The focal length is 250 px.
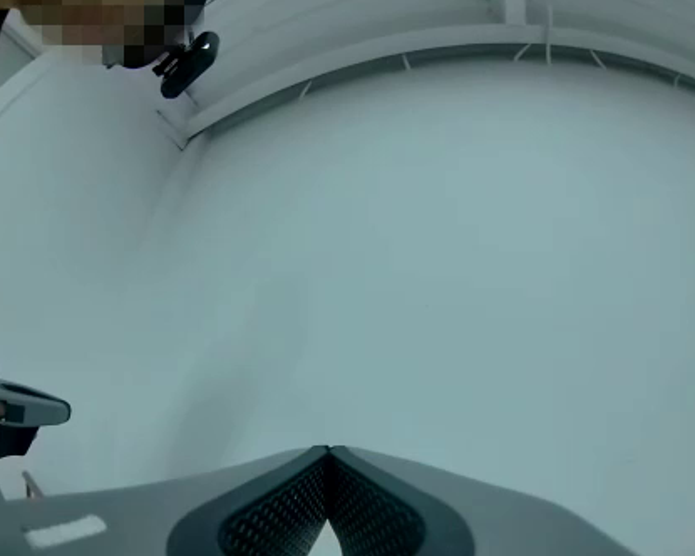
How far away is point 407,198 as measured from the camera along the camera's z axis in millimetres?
743

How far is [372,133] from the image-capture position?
0.943 m

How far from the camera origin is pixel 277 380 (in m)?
0.591

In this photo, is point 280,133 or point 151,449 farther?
point 280,133

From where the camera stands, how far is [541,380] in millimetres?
421

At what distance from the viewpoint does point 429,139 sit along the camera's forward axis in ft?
2.753

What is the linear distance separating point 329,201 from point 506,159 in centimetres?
57.6

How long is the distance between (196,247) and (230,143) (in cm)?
71.7

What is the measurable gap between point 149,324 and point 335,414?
849 millimetres

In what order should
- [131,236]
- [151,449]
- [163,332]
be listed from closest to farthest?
[151,449] → [163,332] → [131,236]

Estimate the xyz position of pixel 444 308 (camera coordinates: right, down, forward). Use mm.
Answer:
(223, 66, 560)

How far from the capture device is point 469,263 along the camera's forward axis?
59.4 cm

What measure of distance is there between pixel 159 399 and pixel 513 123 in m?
1.559

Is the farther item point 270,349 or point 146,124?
point 146,124

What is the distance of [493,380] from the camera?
1.488 feet

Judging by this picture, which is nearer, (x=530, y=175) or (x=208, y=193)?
(x=530, y=175)

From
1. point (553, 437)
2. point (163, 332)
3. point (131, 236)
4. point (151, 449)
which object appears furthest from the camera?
point (131, 236)

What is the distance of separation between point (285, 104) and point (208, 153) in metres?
0.513

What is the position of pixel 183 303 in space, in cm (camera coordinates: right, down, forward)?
(-60.1, 7.7, 82.8)

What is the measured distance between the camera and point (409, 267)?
636 millimetres

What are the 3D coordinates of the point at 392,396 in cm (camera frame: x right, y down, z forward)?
(10.0, 25.0, 49.9)

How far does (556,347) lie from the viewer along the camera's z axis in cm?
44.2

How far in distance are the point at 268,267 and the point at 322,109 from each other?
0.877 metres
